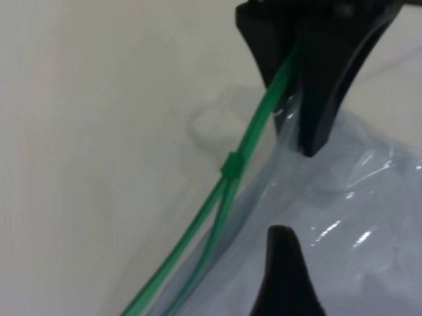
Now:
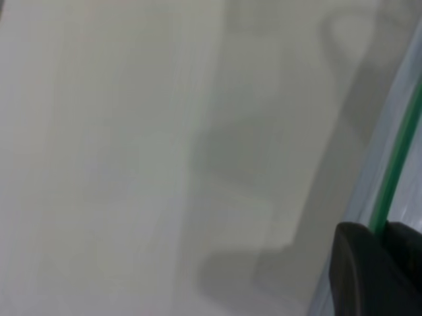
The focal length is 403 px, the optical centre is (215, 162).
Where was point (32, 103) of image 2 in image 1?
out of view
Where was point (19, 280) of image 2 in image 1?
out of view
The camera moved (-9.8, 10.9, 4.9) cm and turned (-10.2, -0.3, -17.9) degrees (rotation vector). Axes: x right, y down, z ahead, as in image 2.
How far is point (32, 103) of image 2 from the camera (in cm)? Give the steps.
Match in image 1: out of view, so can't triangulate
Depth by eye: about 27.6 cm
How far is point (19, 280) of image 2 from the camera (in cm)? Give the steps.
Match in image 1: out of view, so can't triangulate
Depth by eye: about 24.6 cm
